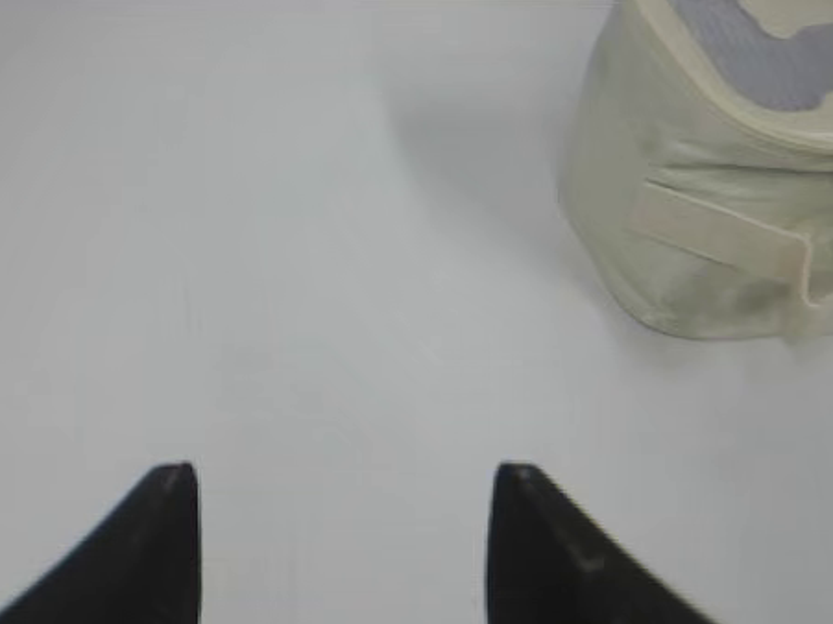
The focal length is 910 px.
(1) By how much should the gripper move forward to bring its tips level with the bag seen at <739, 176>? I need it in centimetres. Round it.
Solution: That'd be 31 cm.
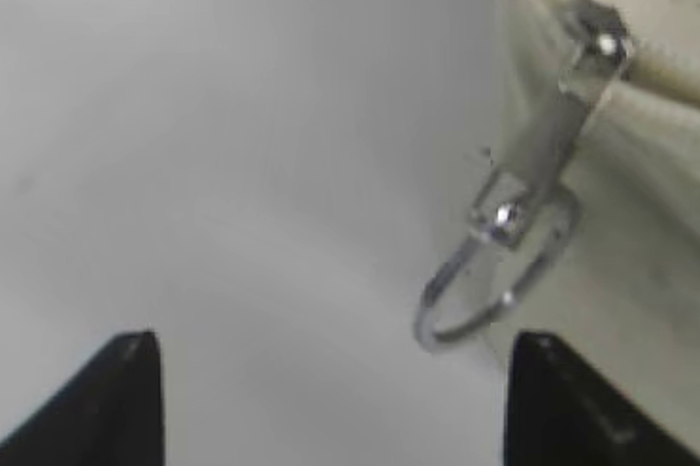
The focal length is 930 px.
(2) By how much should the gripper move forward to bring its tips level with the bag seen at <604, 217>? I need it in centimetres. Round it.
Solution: That'd be 4 cm.
